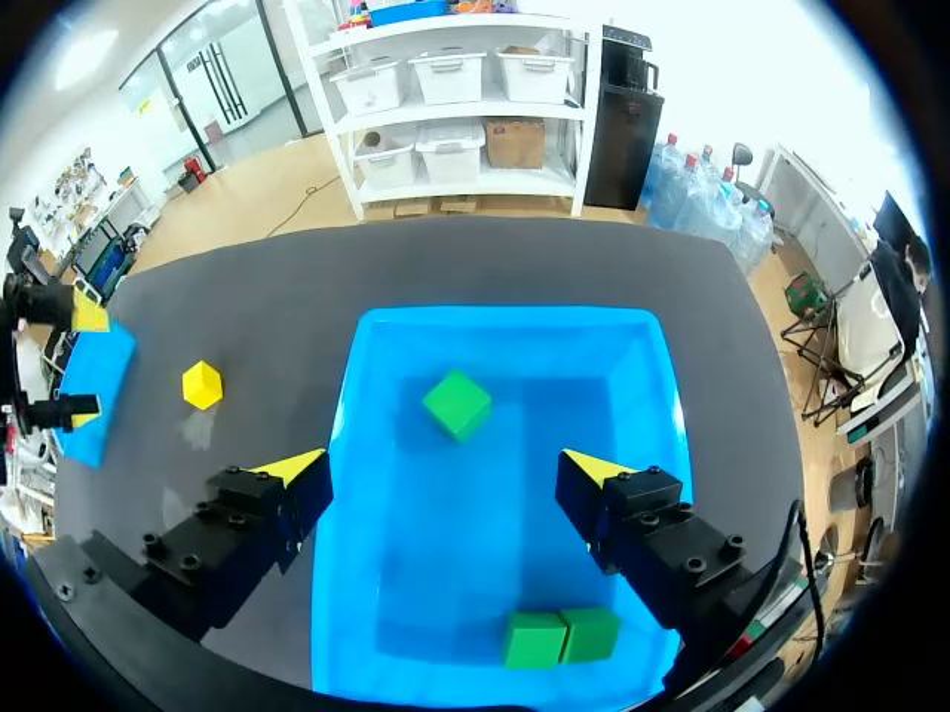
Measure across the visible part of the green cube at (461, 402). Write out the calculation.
True span: about 3.4 cm
Edge pixels: (439, 425), (478, 385)
Span in the image = sqrt((478 - 439)^2 + (425 - 385)^2) = 56 px
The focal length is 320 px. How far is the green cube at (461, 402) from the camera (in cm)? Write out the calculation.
Depth = focal length * true span / span in the image = 320 * 3.4 / 56 = 19.4 cm
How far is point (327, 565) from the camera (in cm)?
10.7
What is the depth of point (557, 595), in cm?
13.8
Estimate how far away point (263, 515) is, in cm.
6.0
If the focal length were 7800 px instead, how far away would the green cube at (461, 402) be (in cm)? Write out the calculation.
Depth = focal length * true span / span in the image = 7800 * 3.4 / 56 = 473.6 cm
